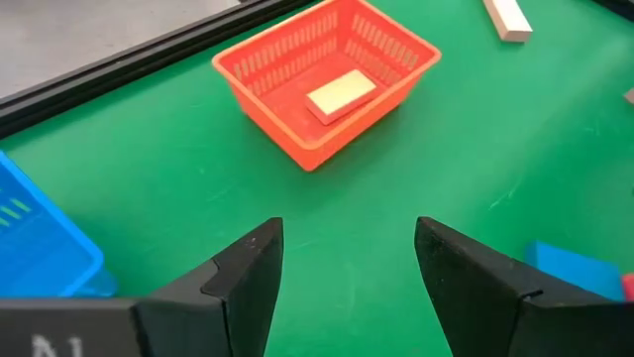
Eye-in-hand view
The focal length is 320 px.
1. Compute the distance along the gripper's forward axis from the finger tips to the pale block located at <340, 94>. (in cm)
19.8 centimeters
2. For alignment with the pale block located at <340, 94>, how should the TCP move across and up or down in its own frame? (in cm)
0.7 centimeters to the right, 3.0 centimeters up
